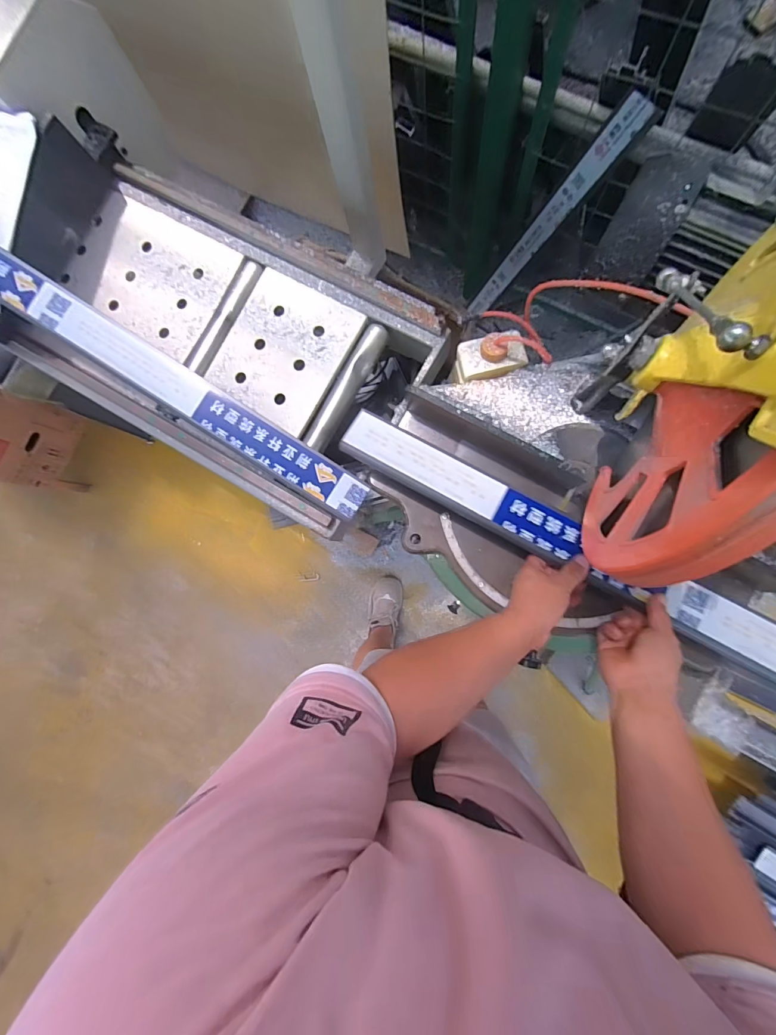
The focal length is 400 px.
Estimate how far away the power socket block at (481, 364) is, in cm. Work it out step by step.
Edges: (449, 375), (528, 359)
Actual size ≈ 12.5 cm
Apparent size = √((528 - 449)² + (375 - 359)²) = 81 px
Depth = focal length · actual size / apparent size = 400 · 12.5 / 81 = 61.7 cm
